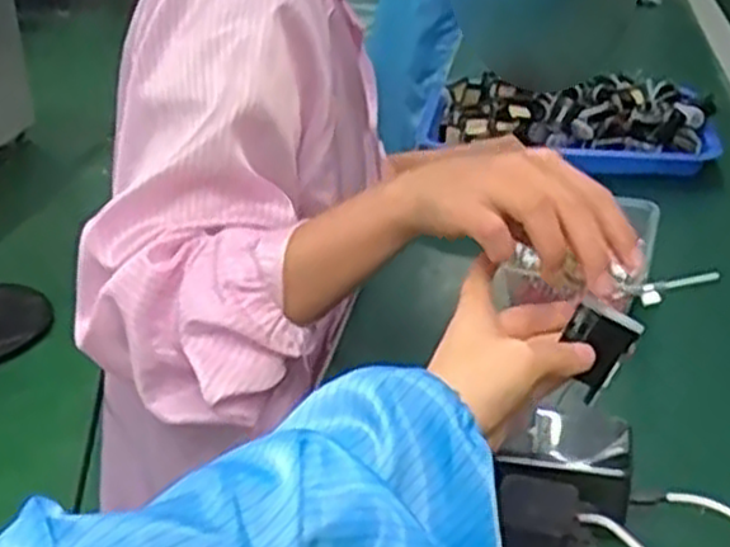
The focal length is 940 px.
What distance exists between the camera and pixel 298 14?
2.094 ft

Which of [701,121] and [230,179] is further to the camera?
[701,121]

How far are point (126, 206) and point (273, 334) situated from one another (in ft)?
0.45

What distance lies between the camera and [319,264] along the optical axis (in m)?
0.56

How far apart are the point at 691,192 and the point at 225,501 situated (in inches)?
31.75

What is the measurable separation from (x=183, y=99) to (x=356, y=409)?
30.0 cm

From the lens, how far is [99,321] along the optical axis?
0.63 meters

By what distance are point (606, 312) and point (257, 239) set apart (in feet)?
0.76

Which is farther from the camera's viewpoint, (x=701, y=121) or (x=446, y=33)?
(x=446, y=33)

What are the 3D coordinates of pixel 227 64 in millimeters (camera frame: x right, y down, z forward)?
(-89, -136, 613)

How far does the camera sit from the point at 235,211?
646 millimetres

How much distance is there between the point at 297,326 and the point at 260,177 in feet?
0.35

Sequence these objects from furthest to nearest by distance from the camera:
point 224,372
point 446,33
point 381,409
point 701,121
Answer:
point 446,33
point 701,121
point 224,372
point 381,409

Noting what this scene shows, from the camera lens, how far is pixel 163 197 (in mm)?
631

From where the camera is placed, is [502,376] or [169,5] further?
[169,5]

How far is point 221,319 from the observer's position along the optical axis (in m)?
0.58

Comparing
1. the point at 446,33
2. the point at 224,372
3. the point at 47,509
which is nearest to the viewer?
the point at 47,509

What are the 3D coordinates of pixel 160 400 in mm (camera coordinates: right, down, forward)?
(-136, 84, 623)

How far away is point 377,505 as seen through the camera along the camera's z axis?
36.2 cm

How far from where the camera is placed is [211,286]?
583mm

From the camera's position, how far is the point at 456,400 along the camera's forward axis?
0.41 metres

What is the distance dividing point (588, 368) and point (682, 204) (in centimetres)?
56.7

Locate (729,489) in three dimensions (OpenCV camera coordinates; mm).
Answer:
(224, 133, 580)
